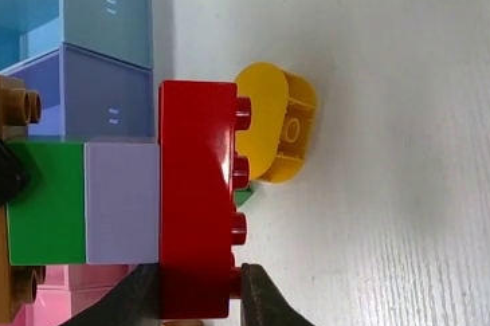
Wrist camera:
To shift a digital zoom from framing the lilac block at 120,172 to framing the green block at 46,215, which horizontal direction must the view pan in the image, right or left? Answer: left
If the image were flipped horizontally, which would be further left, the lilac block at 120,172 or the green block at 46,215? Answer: the lilac block
